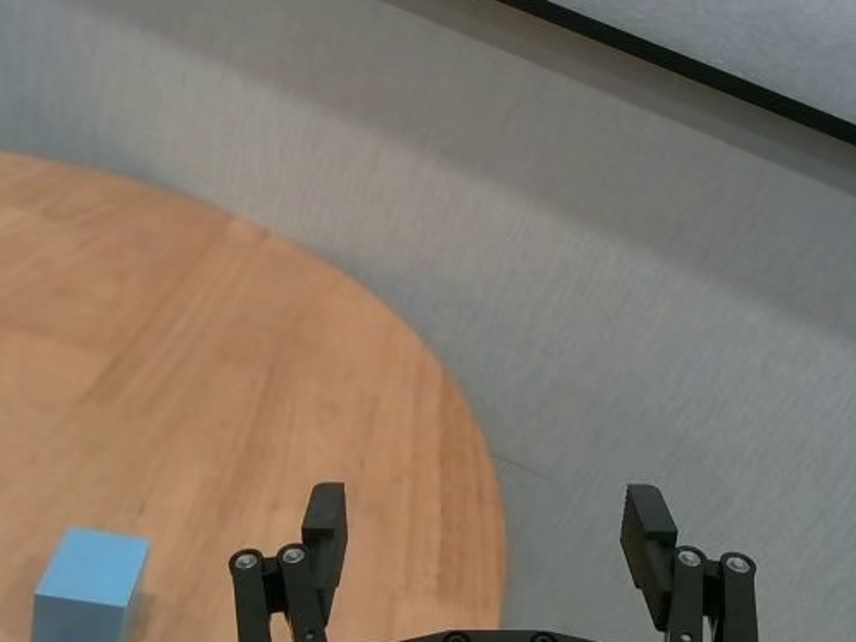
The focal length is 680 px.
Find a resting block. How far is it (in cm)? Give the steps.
Pixel: (86, 594)
Opposite edges: (39, 581), (133, 604)
Size in pixels = √((133 − 39)² + (604 − 581)²) = 97 px
True size ≈ 3.2 cm
Depth = focal length × true size / size in pixels = 680 × 3.2 / 97 = 22.4 cm
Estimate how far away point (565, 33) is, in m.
0.476
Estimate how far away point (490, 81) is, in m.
0.501
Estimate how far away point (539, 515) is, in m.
0.641
